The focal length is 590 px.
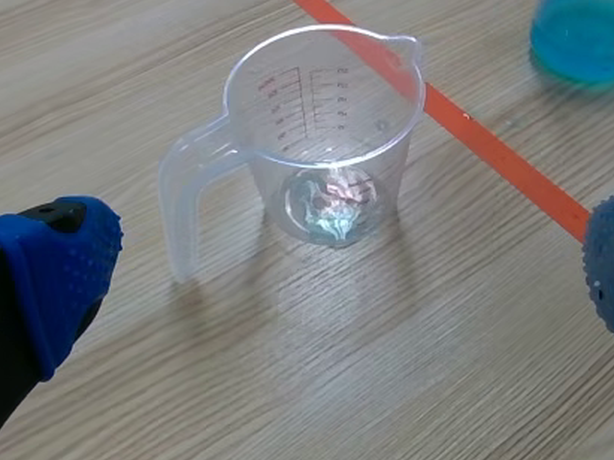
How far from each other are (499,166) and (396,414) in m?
0.163

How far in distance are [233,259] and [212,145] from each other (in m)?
0.077

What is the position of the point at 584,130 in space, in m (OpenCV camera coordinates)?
(0.174, -0.062, 0.362)

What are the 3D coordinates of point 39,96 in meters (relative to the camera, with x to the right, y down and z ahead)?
(-0.188, -0.094, 0.406)

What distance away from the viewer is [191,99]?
0.396 m

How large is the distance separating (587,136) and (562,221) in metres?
0.071

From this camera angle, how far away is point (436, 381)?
28.1cm

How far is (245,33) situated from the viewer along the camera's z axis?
433 mm

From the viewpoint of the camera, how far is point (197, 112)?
0.389 meters

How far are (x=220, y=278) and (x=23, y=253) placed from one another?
23.3 centimetres

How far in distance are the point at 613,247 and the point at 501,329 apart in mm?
209

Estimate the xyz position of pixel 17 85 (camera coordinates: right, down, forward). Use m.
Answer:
(-0.208, -0.104, 0.413)

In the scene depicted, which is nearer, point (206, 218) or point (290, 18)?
point (206, 218)

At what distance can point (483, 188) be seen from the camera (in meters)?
0.342

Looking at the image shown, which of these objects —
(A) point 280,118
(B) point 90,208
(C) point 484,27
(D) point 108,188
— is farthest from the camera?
(C) point 484,27

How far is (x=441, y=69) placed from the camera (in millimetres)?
400

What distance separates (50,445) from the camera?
275 millimetres

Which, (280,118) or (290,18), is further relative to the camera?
(290,18)

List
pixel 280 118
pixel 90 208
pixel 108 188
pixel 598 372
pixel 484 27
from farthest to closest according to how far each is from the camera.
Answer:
pixel 484 27, pixel 108 188, pixel 280 118, pixel 598 372, pixel 90 208

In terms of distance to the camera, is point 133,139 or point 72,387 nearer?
point 72,387

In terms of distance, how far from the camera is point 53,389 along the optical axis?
290mm

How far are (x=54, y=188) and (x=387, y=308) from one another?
21.4 centimetres

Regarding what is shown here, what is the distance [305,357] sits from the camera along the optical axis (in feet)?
0.956
